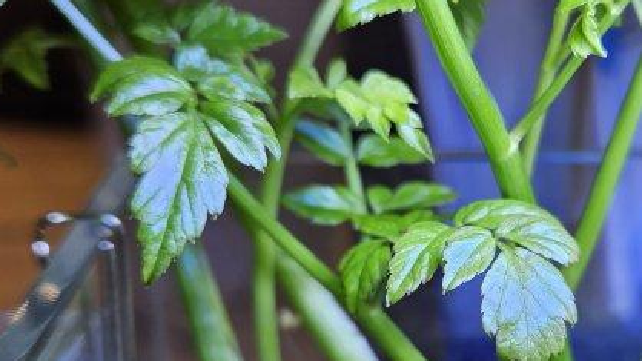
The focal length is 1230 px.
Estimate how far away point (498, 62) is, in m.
0.306
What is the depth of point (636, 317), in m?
0.289
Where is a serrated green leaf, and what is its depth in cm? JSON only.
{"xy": [174, 185], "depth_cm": 16.2}
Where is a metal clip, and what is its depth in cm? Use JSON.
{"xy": [111, 289], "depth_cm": 21.9}
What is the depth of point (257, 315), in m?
0.229
